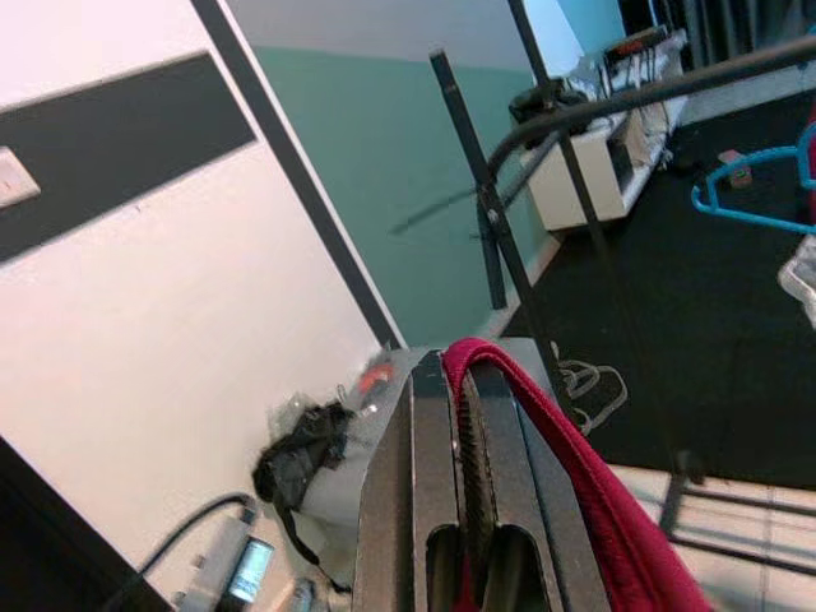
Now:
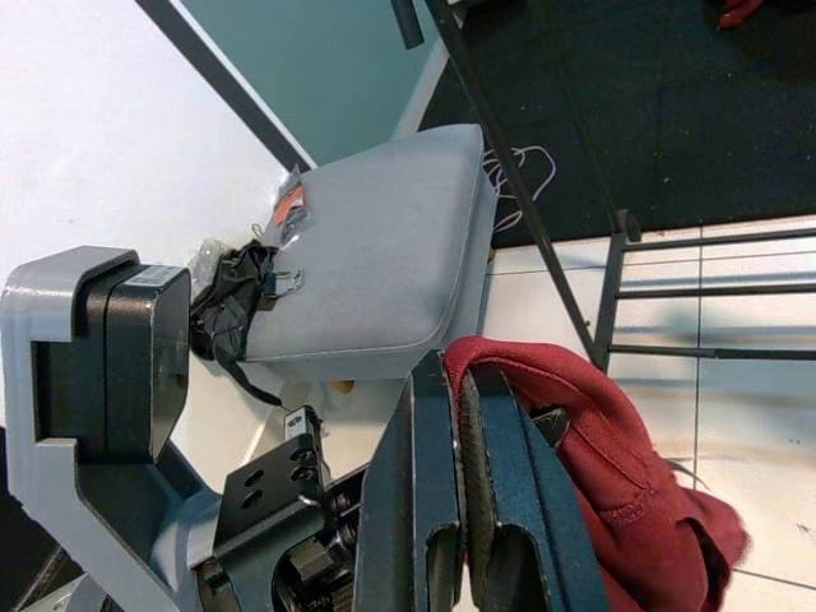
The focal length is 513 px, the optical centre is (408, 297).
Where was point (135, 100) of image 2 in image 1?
[278, 270]
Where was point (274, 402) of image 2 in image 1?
[312, 559]
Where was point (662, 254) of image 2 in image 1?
[727, 507]
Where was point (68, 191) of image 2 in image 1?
[206, 331]
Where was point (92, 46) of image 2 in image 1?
[261, 229]
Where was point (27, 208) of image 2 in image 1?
[173, 338]
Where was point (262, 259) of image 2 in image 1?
[339, 420]
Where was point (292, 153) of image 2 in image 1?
[387, 329]
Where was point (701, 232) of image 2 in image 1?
[773, 494]
